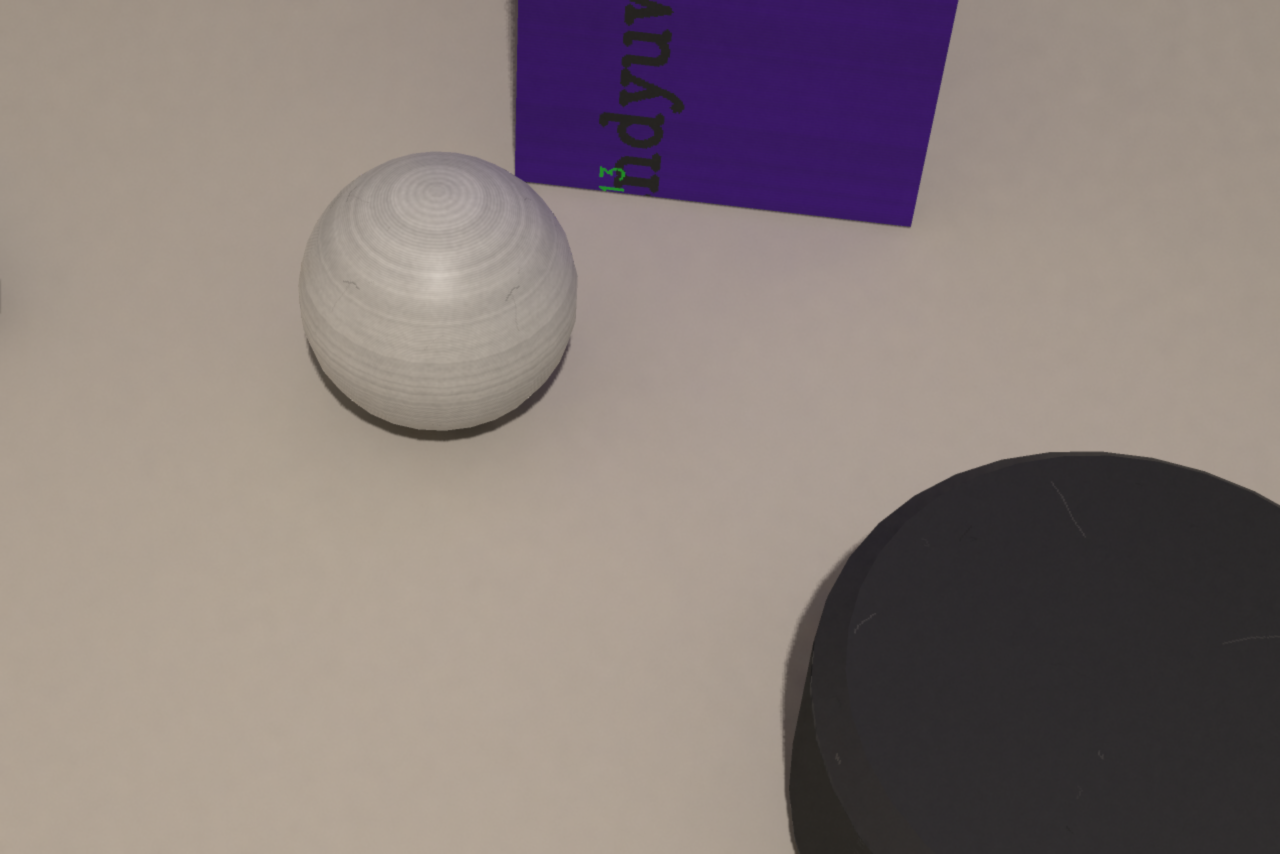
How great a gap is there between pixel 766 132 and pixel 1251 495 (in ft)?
0.356

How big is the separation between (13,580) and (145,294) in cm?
6.0

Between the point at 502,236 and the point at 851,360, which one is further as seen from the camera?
the point at 851,360

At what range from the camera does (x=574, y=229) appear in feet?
1.276

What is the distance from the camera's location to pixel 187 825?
312 millimetres

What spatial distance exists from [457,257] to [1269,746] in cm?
13.1

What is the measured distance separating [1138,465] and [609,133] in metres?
0.115

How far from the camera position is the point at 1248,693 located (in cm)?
29.3

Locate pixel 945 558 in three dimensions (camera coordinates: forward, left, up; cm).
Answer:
(30.4, -4.1, -1.8)

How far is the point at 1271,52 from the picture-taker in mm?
429

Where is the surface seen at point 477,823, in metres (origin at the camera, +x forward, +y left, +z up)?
(0.314, 0.023, -0.055)

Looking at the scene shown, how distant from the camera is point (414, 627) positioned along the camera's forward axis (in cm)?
33.5

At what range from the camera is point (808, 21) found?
0.361 meters

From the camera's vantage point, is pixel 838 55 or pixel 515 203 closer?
pixel 515 203

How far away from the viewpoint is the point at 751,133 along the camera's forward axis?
14.97 inches

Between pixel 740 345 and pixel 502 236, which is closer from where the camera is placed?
pixel 502 236

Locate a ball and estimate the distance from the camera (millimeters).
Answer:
(438,291), 327 millimeters

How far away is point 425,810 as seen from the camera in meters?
0.315
